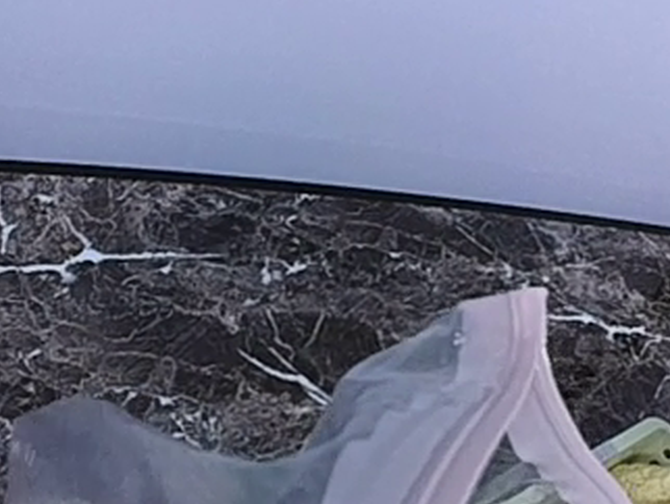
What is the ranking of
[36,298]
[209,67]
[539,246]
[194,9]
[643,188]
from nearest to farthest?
[36,298] < [194,9] < [209,67] < [539,246] < [643,188]

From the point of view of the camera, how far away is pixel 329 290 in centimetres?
56.0

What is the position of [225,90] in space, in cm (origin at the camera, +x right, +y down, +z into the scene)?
(-9.0, -13.2, 57.2)

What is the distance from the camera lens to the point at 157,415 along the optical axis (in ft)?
1.43

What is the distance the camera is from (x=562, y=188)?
0.76 m

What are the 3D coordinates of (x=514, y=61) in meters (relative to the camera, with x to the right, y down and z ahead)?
(0.160, -0.172, 0.613)

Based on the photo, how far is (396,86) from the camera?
1.991 feet

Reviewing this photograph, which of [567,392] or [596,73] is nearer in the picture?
[567,392]

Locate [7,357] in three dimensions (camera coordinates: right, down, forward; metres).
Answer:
(-0.212, 0.065, 0.425)

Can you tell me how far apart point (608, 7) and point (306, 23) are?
274 mm

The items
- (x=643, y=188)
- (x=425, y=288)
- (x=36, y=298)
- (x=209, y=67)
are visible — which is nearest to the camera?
(x=36, y=298)

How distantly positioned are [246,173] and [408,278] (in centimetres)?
17.4

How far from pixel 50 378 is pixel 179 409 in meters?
0.09

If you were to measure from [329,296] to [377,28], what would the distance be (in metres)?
0.22

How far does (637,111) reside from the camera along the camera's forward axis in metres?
0.69

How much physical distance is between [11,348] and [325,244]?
0.884 feet

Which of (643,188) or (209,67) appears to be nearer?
(209,67)

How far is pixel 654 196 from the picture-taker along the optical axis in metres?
0.80

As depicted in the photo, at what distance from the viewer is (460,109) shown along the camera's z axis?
64.2 cm

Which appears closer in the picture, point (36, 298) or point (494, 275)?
point (36, 298)

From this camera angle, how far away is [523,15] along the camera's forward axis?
0.58 m

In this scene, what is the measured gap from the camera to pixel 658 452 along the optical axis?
1.521 feet

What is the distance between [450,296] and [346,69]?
211 millimetres
